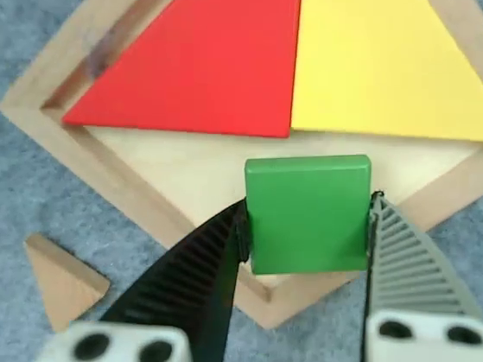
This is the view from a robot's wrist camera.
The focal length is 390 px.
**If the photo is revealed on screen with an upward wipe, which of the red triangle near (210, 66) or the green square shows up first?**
the green square

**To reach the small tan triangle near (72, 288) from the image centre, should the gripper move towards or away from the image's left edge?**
towards

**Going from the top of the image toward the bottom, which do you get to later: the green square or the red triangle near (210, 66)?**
the green square

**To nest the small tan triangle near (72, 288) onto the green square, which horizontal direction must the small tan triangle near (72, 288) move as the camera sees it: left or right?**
right

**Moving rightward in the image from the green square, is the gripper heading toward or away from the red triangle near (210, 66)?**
away from

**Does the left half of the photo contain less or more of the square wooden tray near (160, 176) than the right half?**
more

